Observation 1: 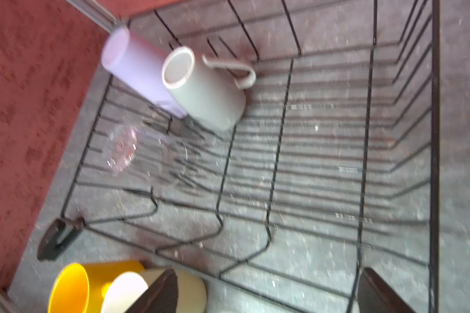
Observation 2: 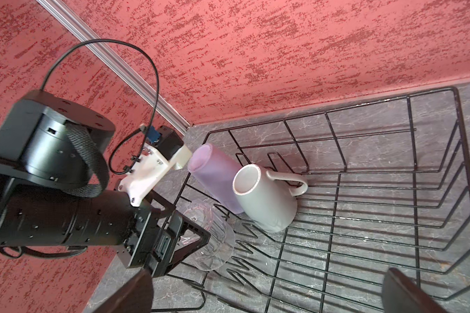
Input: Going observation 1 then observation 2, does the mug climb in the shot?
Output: No.
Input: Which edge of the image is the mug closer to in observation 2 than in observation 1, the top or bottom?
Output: Bottom.
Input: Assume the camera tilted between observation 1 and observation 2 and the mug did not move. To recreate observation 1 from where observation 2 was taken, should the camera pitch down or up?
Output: Down.
